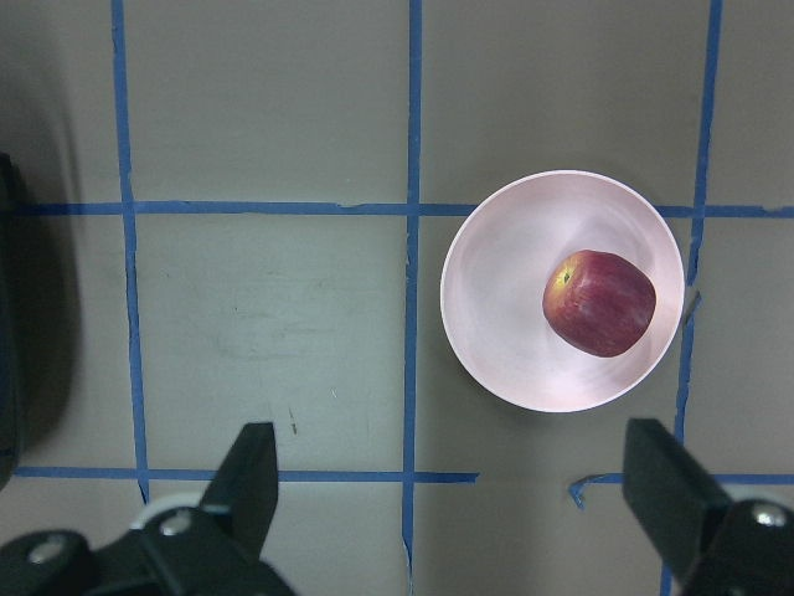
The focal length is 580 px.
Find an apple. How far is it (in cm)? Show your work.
Location: (598, 301)
Edges: (549, 278), (647, 327)
Span in pixels = √((647 - 549)² + (327 - 278)²) = 110 px
Physical span ≈ 8.0 cm
Distance from the camera = focal length · physical span / span in pixels = 580 · 8.0 / 110 = 42.2 cm
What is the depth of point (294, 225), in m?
0.488
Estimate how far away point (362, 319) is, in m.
0.500
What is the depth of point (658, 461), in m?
0.125
